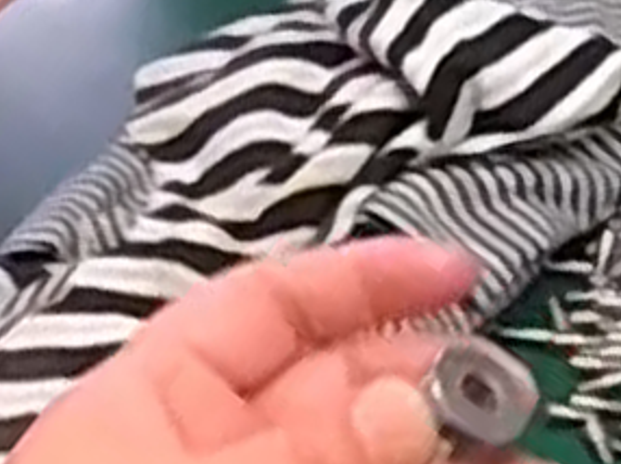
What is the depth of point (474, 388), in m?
0.294
